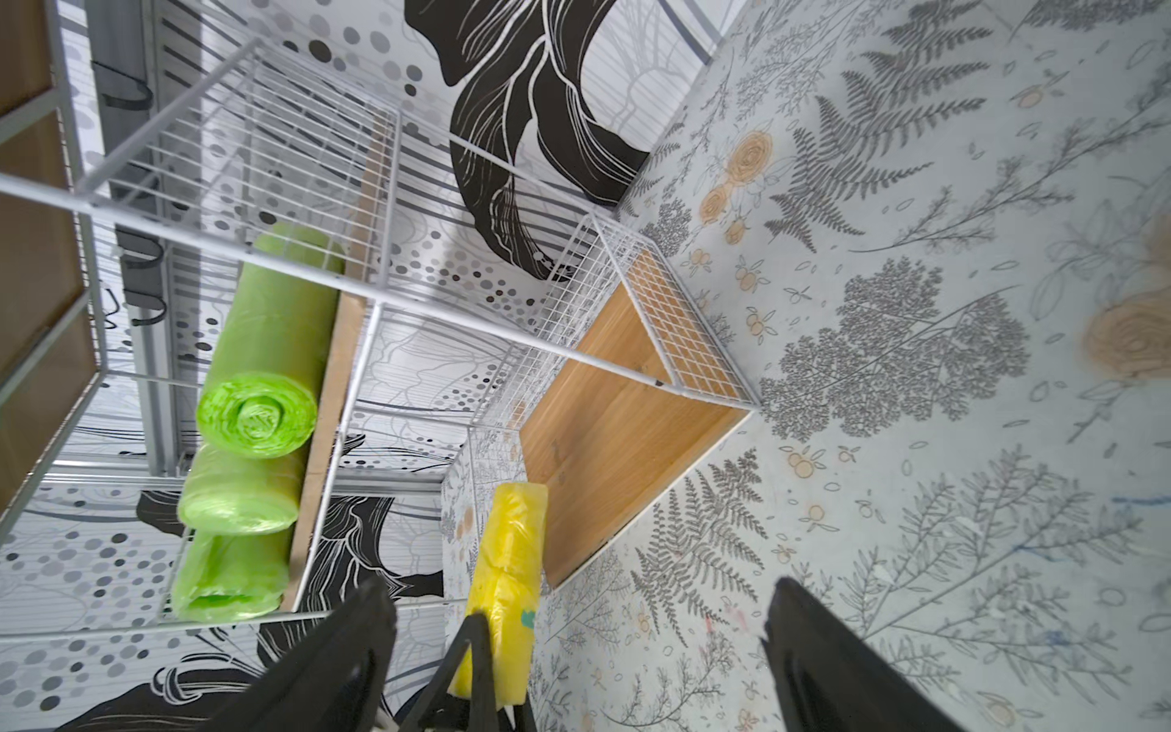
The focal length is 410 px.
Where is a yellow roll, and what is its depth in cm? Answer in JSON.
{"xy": [506, 581], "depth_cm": 34.0}
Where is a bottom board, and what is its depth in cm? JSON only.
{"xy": [612, 435], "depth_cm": 38.7}
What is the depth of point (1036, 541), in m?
0.170
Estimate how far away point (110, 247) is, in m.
0.377
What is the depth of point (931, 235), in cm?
21.8
